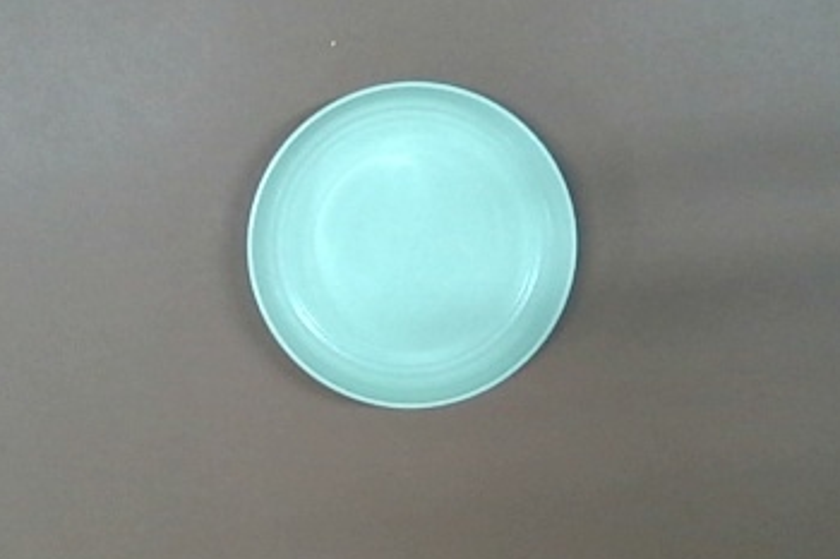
Operator: will need to grip the green plate, how wide is it
Use centimetres. Roughly is fine. Digits only.
Robot: 18
Operator: What's the distance to the green plate from the camera position in centimetres? Roughly is fine. Digits only.
Robot: 54
